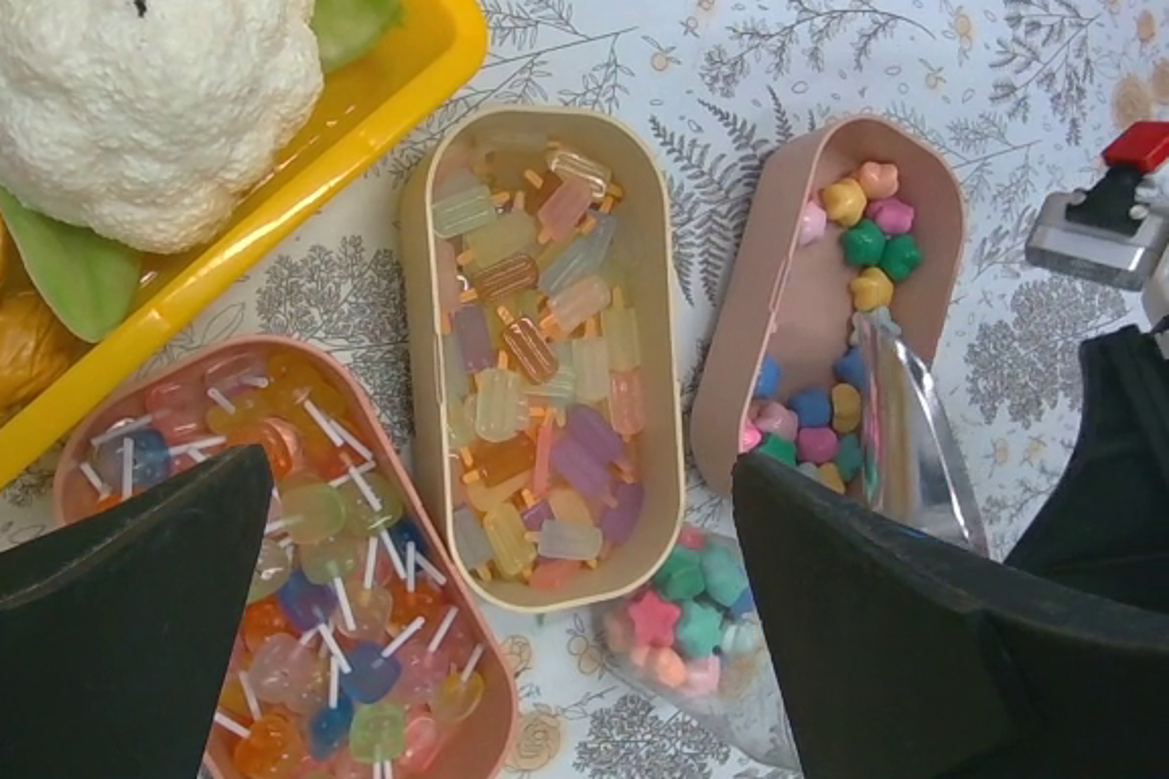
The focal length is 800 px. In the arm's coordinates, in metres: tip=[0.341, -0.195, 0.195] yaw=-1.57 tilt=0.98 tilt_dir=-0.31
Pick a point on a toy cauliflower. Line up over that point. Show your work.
Toy cauliflower: at (112, 35)
Where the gripper would land: (329, 435)
Offset right in the image ≈ -0.071 m
Offset up in the image ≈ 0.105 m
Image right, in the arm's axes = (cos(yaw), sin(yaw)) = (cos(-1.57), sin(-1.57)) = (0.001, -1.000)
Image up, in the arm's axes = (-sin(yaw), cos(yaw)) = (1.000, 0.001)
Move = offset right × image right + offset up × image up = -0.071 × (0.001, -1.000) + 0.105 × (1.000, 0.001) = (0.105, 0.071) m
Target = tip + move = (0.341, -0.195) + (0.105, 0.071) = (0.446, -0.124) m
Distance to move = √(0.105² + 0.071²) = 0.127 m
Lined up before the move (within 0.02 m)? 0.127 ≥ 0.02, so no
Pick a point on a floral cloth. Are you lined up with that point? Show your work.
Floral cloth: at (731, 15)
Where the gripper would land: (329, 435)
Offset right in the image ≈ 0.192 m
Offset up in the image ≈ 0.198 m
Image right, in the arm's axes = (cos(yaw), sin(yaw)) = (cos(-1.57), sin(-1.57)) = (0.001, -1.000)
Image up, in the arm's axes = (-sin(yaw), cos(yaw)) = (1.000, 0.001)
Move = offset right × image right + offset up × image up = 0.192 × (0.001, -1.000) + 0.198 × (1.000, 0.001) = (0.198, -0.192) m
Target = tip + move = (0.341, -0.195) + (0.198, -0.192) = (0.539, -0.387) m
Distance to move = √(0.198² + (-0.192)²) = 0.276 m
Lined up (within 0.02 m)? 0.276 ≥ 0.02, so no
